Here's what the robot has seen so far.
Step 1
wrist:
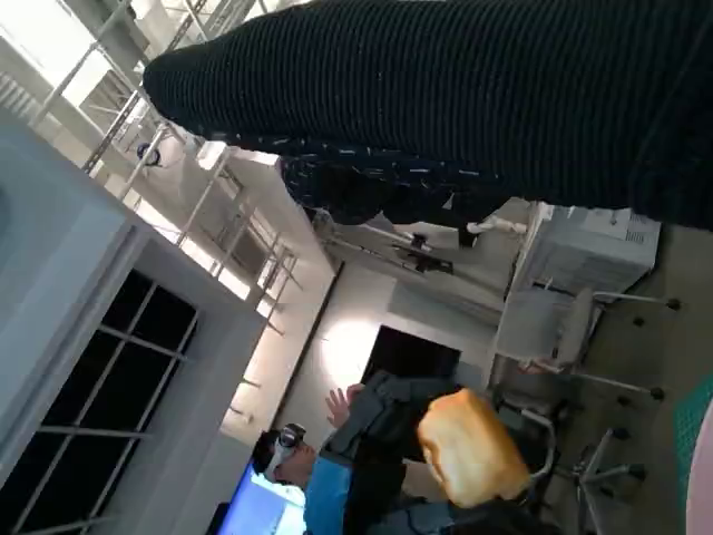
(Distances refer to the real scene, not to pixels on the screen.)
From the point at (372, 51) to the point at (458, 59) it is 1.3 cm.
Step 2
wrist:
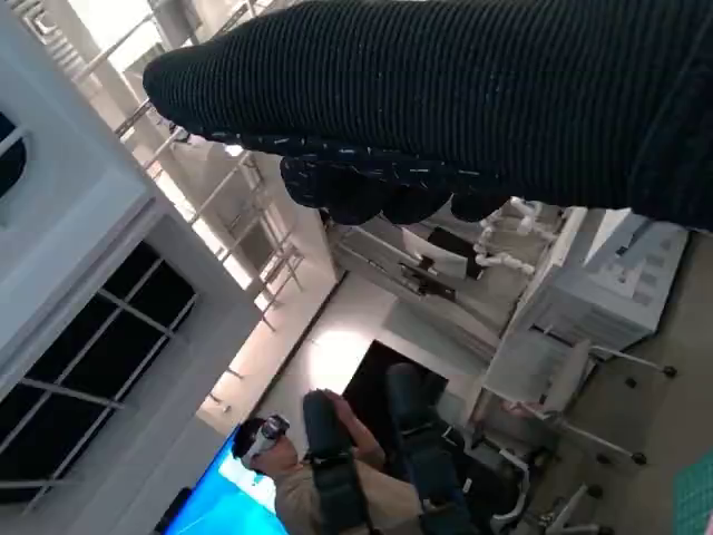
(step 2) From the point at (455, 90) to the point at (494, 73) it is 0.6 cm.
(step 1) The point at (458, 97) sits 6.6 cm from the camera.
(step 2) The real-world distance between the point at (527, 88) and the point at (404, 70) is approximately 1.9 cm.
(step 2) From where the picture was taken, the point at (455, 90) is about 6.8 cm away.
